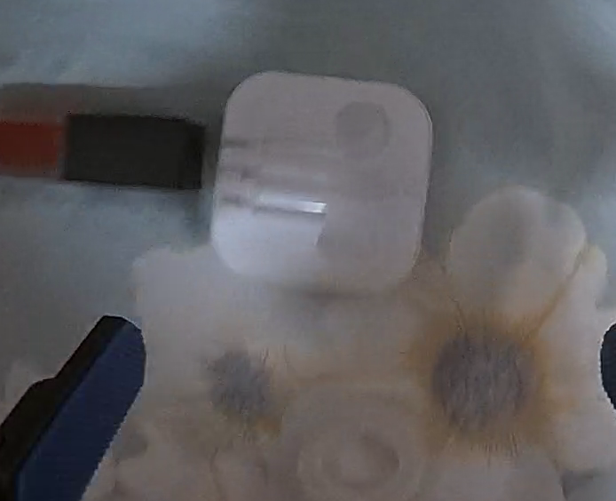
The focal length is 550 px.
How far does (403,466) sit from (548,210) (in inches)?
3.55

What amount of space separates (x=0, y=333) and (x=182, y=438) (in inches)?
2.68

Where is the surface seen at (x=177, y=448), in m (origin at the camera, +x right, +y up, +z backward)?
(-0.042, -0.063, -0.163)

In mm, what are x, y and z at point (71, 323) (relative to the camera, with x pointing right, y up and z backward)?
(-73, -24, -158)

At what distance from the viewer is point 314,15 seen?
14.1cm

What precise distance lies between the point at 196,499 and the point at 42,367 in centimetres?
6.5

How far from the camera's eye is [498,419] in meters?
0.158

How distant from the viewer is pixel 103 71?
5.71 inches

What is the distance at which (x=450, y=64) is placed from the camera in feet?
0.464

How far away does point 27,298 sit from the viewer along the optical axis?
157 millimetres

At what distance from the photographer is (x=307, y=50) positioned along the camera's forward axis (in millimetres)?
142

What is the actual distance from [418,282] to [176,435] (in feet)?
0.290

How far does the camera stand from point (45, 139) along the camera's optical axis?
14.9 cm

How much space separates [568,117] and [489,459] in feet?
0.358

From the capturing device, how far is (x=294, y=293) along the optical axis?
0.503 feet

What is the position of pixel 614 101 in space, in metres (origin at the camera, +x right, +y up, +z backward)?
(0.092, 0.042, -0.141)

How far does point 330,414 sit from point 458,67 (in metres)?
0.107

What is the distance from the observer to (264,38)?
0.142 meters
